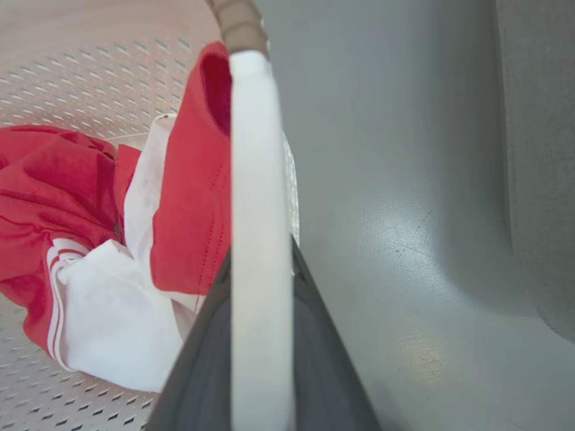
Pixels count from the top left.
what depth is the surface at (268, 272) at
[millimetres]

about 66 mm

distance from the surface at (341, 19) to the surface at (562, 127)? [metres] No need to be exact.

about 0.15 m

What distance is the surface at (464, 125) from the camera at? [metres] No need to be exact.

about 0.19 m

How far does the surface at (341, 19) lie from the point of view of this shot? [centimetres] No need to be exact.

about 21 cm

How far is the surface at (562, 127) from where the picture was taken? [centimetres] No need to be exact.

about 17 cm

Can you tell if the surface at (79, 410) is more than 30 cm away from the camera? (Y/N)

N

